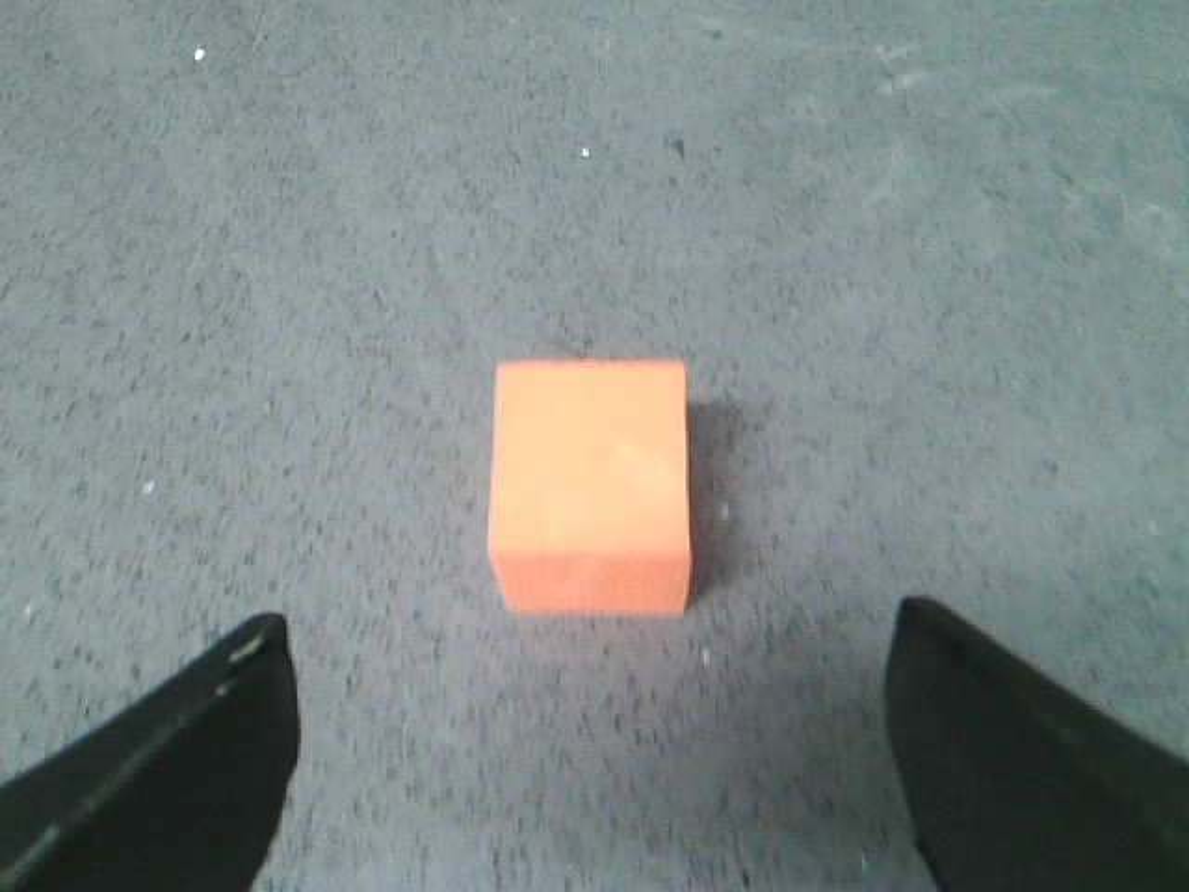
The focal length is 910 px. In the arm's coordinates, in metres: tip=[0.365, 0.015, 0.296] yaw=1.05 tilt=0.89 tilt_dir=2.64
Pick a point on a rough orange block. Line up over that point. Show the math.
Rough orange block: pixel (587, 456)
Spot straight below the gripper: (634, 845)
Gap right in the picture ≈ -0.009 m
Gap up in the picture ≈ 0.100 m
Picture right, in the arm's axes = (cos(yaw), sin(yaw)) = (cos(1.05), sin(1.05)) = (0.498, 0.867)
Picture up, in the arm's axes = (-sin(yaw), cos(yaw)) = (-0.867, 0.498)
Move = gap right × picture right + gap up × picture up = -0.009 × (0.498, 0.867) + 0.100 × (-0.867, 0.498) = (-0.091, 0.042) m
New position = tip + move = (0.365, 0.015) + (-0.091, 0.042) = (0.274, 0.057) m
Distance to move = √((-0.091)² + 0.042²) = 0.100 m
Lined up already (within 0.02 m)? 0.100 ≥ 0.02, so no
